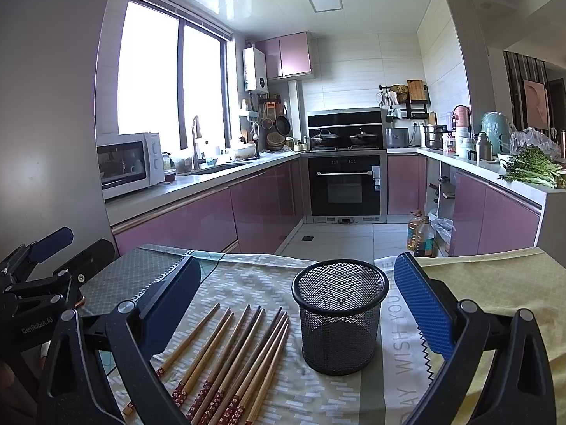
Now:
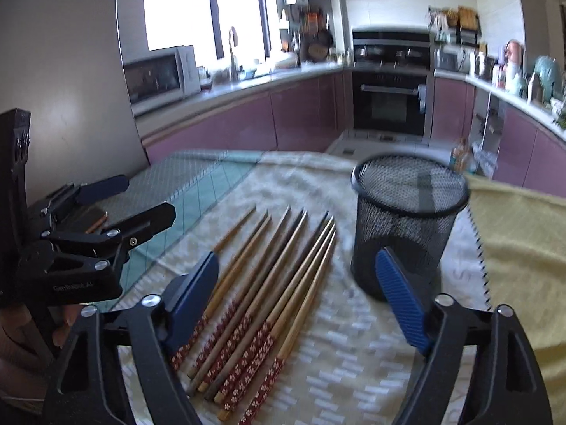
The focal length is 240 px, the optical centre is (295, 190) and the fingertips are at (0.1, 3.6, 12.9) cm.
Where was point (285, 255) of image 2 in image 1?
[246, 345]
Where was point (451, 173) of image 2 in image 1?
[375, 270]
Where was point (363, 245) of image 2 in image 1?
[307, 335]
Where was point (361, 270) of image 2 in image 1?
[310, 353]
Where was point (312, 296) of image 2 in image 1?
[271, 375]
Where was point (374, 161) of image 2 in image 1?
[311, 269]
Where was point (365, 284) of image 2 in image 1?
[314, 363]
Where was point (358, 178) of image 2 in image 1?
[297, 287]
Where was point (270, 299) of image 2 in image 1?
[236, 379]
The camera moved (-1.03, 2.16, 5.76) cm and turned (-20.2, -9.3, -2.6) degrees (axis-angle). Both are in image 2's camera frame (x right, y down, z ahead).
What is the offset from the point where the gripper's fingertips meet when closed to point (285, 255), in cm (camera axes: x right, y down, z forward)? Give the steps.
Same point in image 1: (246, 345)
Lens distortion: too large to triangulate
Depth ≈ 23.1 cm
Right of the camera = (x - centre x) · depth / focal length = (285 - 295) · 23.1 / 240 = -1.0 cm
Down from the camera = (y - centre y) · depth / focal length = (255 - 190) · 23.1 / 240 = 6.3 cm
From the fingertips = (right, down, depth) - fingertips = (-1.0, 6.3, 23.1) - (0.1, 3.6, 12.9) = (-1.1, 2.7, 10.2) cm
Is that point where the fingertips would close? no
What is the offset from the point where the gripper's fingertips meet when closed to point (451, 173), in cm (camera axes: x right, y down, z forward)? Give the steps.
Same point in image 1: (375, 270)
Lens distortion: too large to triangulate
Depth ≈ 16.2 cm
Right of the camera ≈ 12.5 cm
Down from the camera ≈ -1.4 cm
From the fingertips = (right, down, depth) - fingertips = (12.5, -1.4, 16.2) - (0.1, 3.6, 12.9) = (12.4, -5.0, 3.3) cm
Is that point where the fingertips would close? no
